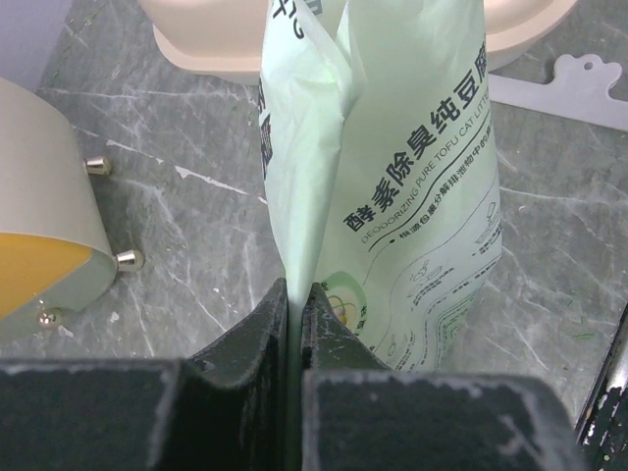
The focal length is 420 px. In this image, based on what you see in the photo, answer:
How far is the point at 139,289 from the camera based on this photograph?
46.2 cm

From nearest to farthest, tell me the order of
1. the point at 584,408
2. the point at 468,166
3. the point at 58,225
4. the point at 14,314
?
the point at 468,166 < the point at 584,408 < the point at 58,225 < the point at 14,314

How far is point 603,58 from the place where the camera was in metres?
0.325

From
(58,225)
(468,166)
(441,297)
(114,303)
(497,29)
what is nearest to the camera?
(468,166)

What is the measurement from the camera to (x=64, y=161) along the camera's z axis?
398 millimetres

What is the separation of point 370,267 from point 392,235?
0.016 meters

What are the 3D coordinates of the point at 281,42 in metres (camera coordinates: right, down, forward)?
(-0.011, -0.065, 0.142)

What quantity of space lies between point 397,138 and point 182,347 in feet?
1.161

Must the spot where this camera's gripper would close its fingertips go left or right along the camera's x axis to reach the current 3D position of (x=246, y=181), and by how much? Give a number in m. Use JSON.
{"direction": "left", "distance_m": 0.063}

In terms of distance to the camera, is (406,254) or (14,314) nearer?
(406,254)

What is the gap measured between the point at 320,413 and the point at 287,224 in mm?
98

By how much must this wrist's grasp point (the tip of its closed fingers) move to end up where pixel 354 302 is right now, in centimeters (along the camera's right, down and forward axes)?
(2.1, 0.9, 2.7)

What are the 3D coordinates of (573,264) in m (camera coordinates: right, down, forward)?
(0.196, 0.022, 0.314)

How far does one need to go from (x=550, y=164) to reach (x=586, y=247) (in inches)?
2.74

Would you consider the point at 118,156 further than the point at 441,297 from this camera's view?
Yes

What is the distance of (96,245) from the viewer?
37.8cm

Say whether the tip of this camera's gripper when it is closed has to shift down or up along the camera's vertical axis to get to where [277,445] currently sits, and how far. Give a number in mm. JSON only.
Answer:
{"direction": "down", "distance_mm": 23}

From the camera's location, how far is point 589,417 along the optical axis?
29.7cm

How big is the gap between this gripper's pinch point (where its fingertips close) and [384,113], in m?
0.068

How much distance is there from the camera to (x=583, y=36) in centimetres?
33.3

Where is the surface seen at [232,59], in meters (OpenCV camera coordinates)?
(-0.068, -0.147, 0.353)

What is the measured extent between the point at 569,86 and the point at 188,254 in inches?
14.73

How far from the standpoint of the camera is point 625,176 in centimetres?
30.9

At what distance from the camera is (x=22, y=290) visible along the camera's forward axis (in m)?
0.368

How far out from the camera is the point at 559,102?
1.068 ft

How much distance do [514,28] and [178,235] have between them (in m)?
0.355

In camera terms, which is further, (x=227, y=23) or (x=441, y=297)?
(x=227, y=23)
